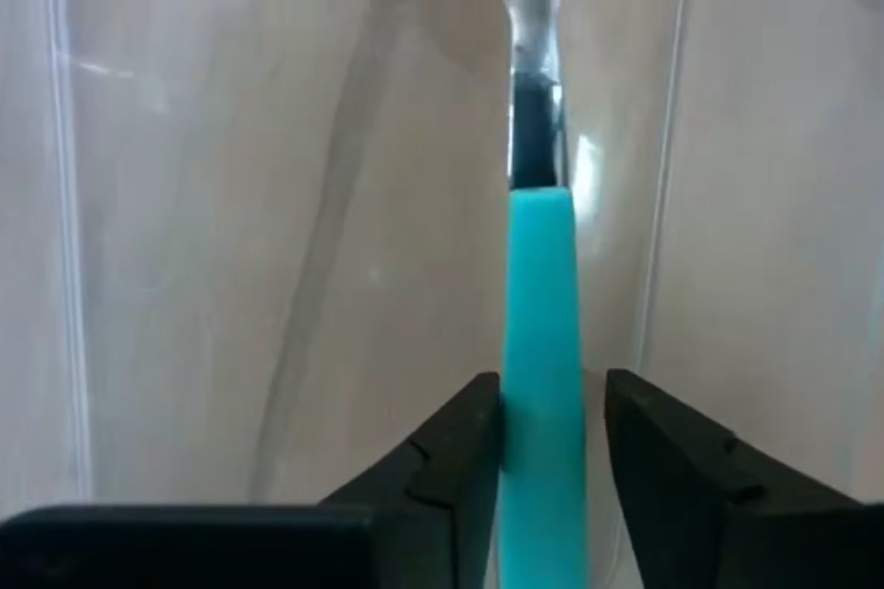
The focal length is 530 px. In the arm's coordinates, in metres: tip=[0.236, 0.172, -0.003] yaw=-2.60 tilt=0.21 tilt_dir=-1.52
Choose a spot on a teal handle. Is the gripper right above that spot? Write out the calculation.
Teal handle: pixel (542, 506)
Spot straight below the gripper: (554, 392)
Offset right in the picture ≈ -0.005 m
Offset up in the picture ≈ -0.016 m
Picture right, in the arm's axes = (cos(yaw), sin(yaw)) = (cos(-2.60), sin(-2.60)) = (-0.857, -0.516)
Picture up, in the arm's axes = (-sin(yaw), cos(yaw)) = (0.516, -0.857)
Move = offset right · picture right + offset up · picture up = -0.005 · (-0.857, -0.516) + (-0.016) · (0.516, -0.857) = (-0.004, 0.016) m
New position = tip + move = (0.236, 0.172) + (-0.004, 0.016) = (0.232, 0.188) m
Distance to move = √((-0.004)² + 0.016²) = 0.016 m
Lined up (within 0.02 m)? 0.016 < 0.02, so yes
